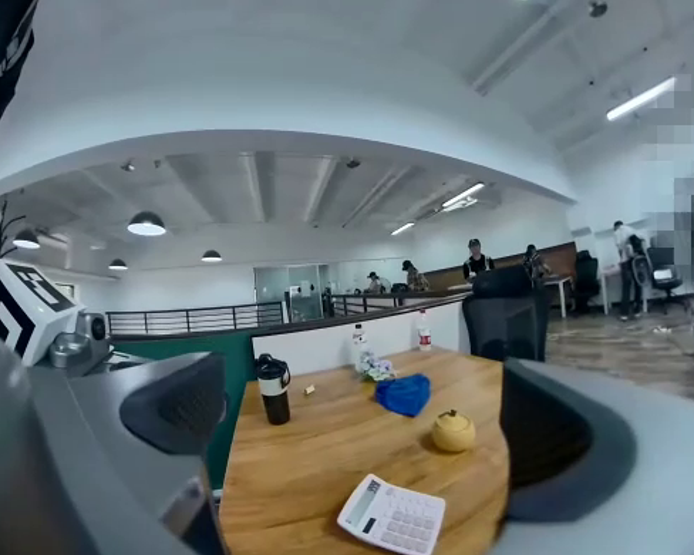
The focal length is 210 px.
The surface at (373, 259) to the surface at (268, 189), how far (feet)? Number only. 12.3
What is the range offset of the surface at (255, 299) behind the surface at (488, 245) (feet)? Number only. 4.6
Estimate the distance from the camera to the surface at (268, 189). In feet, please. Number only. 14.6
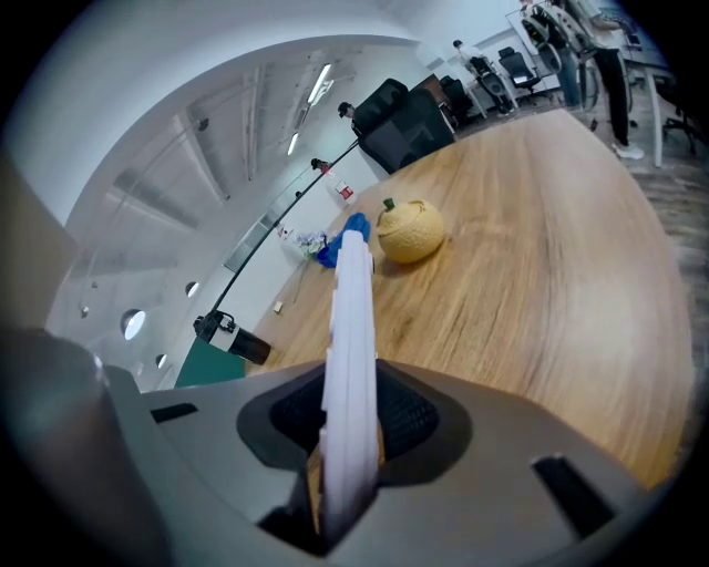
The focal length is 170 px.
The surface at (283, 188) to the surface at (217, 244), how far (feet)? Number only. 9.3
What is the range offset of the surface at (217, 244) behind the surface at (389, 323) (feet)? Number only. 13.5
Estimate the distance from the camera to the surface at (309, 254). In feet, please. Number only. 1.9
